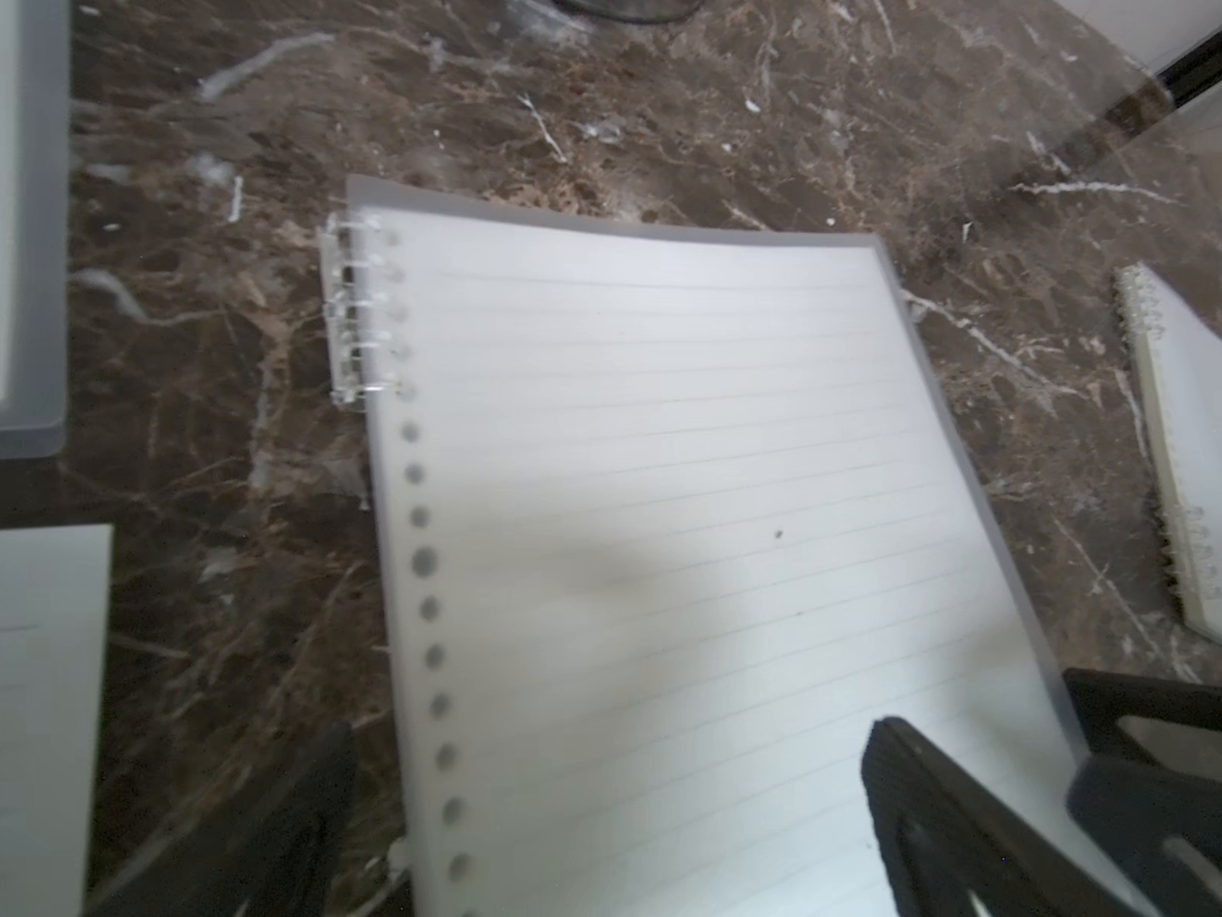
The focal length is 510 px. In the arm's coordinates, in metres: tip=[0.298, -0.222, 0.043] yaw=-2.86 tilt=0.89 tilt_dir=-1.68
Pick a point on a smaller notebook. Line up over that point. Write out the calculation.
Smaller notebook: pixel (1205, 380)
Spot straight below the gripper: (551, 727)
Offset right in the image ~ 0.419 m
Offset up in the image ~ 0.163 m
Image right, in the arm's axes = (cos(yaw), sin(yaw)) = (cos(-2.86), sin(-2.86)) = (-0.961, -0.278)
Image up, in the arm's axes = (-sin(yaw), cos(yaw)) = (0.278, -0.961)
Move = offset right * image right + offset up * image up = 0.419 * (-0.961, -0.278) + 0.163 * (0.278, -0.961) = (-0.357, -0.273) m
Target = tip + move = (0.298, -0.222) + (-0.357, -0.273) = (-0.059, -0.495) m
Length of the move = sqrt((-0.357)**2 + (-0.273)**2) = 0.449 m
Lined up to begin with (within 0.02 m)? 0.449 >= 0.02, so no
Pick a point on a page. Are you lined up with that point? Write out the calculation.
Page: pixel (691, 565)
Spot straight below the gripper: (551, 727)
Offset right in the image ~ 0.040 m
Offset up in the image ~ 0.037 m
Image right, in the arm's axes = (cos(yaw), sin(yaw)) = (cos(-2.86), sin(-2.86)) = (-0.961, -0.278)
Image up, in the arm's axes = (-sin(yaw), cos(yaw)) = (0.278, -0.961)
Move = offset right * image right + offset up * image up = 0.040 * (-0.961, -0.278) + 0.037 * (0.278, -0.961) = (-0.028, -0.047) m
Target = tip + move = (0.298, -0.222) + (-0.028, -0.047) = (0.270, -0.269) m
Length of the move = sqrt((-0.028)**2 + (-0.047)**2) = 0.055 m
Lined up (within 0.02 m)? 0.055 >= 0.02, so no
